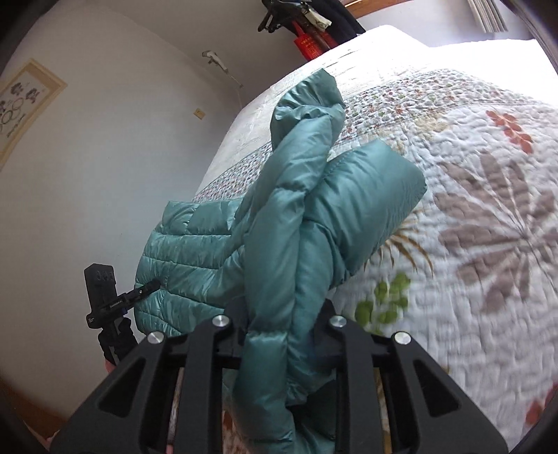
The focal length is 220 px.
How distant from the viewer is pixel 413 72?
293 mm

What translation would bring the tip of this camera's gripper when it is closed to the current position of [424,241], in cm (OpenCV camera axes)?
(14.4, -2.5, 5.1)

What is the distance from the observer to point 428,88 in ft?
0.809

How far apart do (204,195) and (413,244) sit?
0.712 metres

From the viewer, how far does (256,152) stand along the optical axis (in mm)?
586

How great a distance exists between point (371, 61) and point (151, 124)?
1.433 m

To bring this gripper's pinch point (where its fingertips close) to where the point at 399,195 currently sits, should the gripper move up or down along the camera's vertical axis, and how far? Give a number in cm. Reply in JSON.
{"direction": "up", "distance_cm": 6.0}

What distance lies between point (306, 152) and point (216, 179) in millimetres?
702

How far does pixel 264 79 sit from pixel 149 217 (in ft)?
4.665

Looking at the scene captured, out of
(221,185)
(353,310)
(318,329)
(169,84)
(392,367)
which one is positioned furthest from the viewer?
(169,84)

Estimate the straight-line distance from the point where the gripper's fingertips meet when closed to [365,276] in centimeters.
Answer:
12.3

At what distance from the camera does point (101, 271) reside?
30.9 centimetres

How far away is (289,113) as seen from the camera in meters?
0.120

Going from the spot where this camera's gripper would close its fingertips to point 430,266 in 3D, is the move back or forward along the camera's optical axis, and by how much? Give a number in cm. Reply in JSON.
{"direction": "forward", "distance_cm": 3.7}

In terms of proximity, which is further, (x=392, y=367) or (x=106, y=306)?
(x=106, y=306)

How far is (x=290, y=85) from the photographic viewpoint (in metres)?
0.760

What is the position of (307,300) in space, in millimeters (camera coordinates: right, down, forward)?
(12, 30, 89)

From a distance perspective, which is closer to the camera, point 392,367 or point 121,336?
point 392,367

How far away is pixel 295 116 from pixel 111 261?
1318mm

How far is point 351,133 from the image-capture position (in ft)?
1.093

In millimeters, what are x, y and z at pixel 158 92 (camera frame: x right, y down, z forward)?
(-947, -1065, 1220)

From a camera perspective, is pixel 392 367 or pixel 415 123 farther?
pixel 415 123

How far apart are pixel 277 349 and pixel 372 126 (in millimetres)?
350

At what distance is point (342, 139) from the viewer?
13.43 inches

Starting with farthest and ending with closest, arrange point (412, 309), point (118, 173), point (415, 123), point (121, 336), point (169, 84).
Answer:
point (169, 84), point (118, 173), point (121, 336), point (415, 123), point (412, 309)

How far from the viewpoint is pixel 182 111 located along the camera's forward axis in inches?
54.55

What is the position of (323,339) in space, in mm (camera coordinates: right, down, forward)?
(17, 43, 75)
